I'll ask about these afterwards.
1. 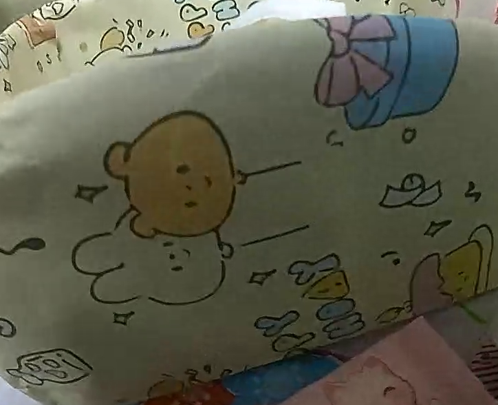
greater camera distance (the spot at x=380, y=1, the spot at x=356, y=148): the spot at x=380, y=1
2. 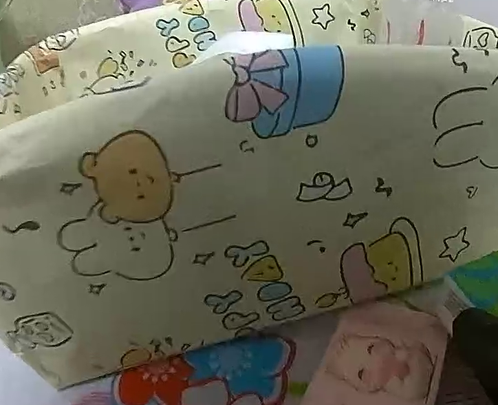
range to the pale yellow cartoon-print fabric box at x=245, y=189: 106 mm
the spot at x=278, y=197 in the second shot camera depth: 110 mm
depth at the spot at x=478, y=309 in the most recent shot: 108 mm
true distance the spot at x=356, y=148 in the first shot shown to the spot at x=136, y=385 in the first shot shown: 81 mm
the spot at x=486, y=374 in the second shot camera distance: 96 mm
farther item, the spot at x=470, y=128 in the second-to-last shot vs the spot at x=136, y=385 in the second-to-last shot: the spot at x=136, y=385 in the second-to-last shot
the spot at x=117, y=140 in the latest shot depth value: 89 mm
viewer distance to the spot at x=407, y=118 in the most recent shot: 105 mm
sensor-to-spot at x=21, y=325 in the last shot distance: 111 mm
